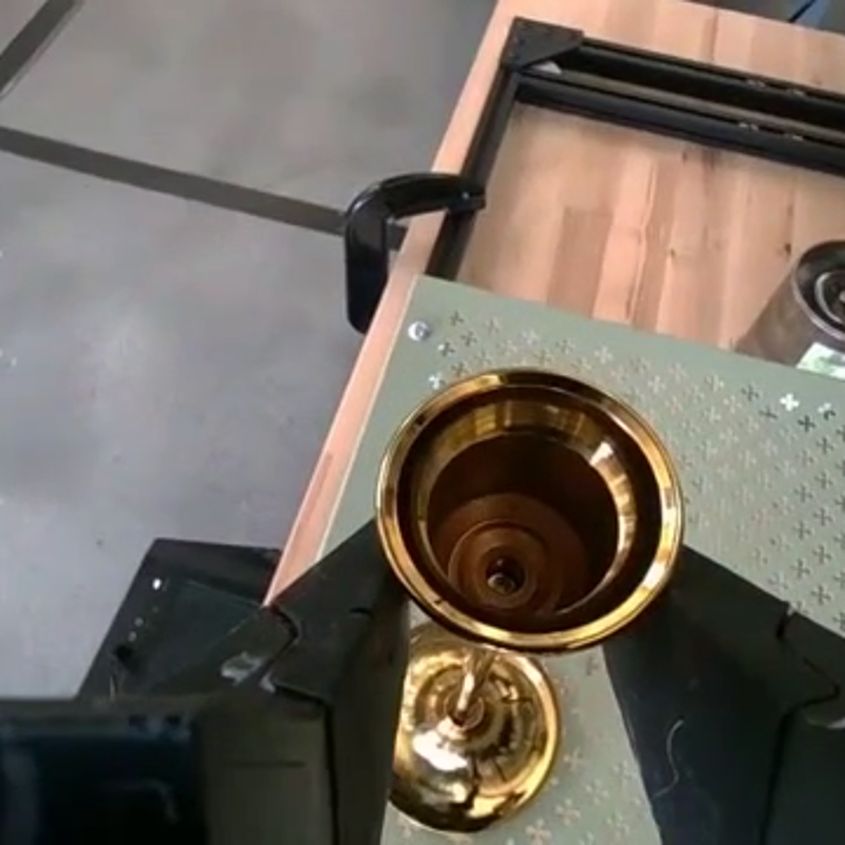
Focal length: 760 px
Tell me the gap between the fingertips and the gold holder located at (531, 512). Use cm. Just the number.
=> 0.9
